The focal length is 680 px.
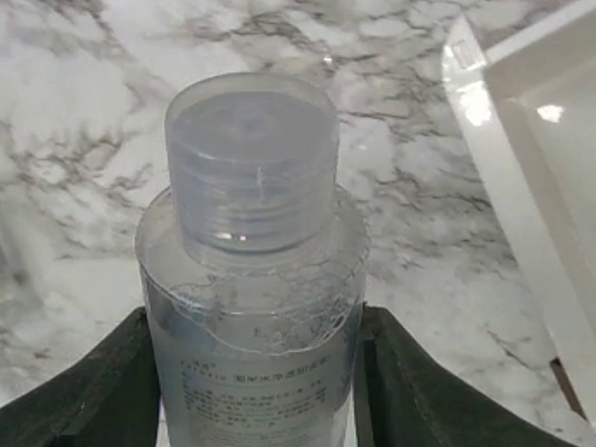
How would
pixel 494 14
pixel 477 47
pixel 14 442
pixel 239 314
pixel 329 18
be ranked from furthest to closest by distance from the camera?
pixel 329 18, pixel 494 14, pixel 477 47, pixel 239 314, pixel 14 442

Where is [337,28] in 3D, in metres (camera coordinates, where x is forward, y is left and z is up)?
(0.332, -0.019, 0.095)

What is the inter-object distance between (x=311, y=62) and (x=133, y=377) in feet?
0.84

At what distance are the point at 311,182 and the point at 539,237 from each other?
146 mm

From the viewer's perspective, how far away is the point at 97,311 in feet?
1.35

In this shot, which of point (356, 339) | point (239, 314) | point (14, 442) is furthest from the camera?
point (356, 339)

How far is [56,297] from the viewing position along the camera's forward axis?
0.43m

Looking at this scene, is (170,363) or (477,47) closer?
(170,363)

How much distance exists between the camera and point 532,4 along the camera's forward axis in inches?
11.48

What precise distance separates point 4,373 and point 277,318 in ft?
1.33

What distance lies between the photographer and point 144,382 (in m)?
0.12

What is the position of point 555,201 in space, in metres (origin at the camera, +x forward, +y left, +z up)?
(0.287, -0.109, 0.009)

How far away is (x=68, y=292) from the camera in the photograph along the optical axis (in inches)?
16.59

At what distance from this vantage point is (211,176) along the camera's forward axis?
0.317 ft

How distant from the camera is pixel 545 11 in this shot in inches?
11.41

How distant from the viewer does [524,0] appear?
29.3cm

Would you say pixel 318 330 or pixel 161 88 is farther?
pixel 161 88

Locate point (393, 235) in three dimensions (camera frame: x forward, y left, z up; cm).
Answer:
(32.5, -4.5, -0.6)

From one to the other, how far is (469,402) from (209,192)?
0.152 ft

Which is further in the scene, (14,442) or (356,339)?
(356,339)

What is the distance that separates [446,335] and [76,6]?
28.7 centimetres

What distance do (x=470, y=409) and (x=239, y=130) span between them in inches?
1.98

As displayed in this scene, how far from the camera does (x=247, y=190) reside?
0.317 ft
